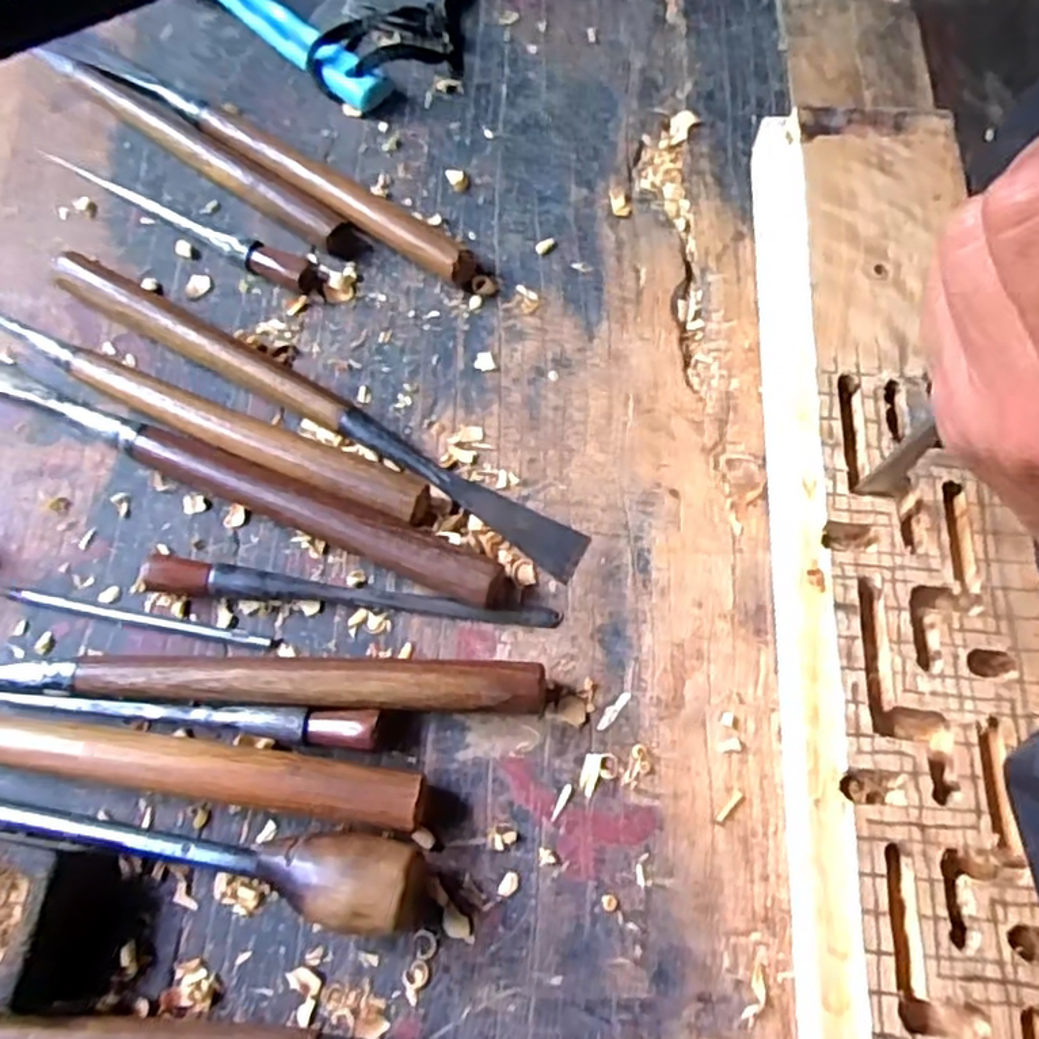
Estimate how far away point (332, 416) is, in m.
0.32
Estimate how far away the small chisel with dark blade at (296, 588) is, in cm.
30.1
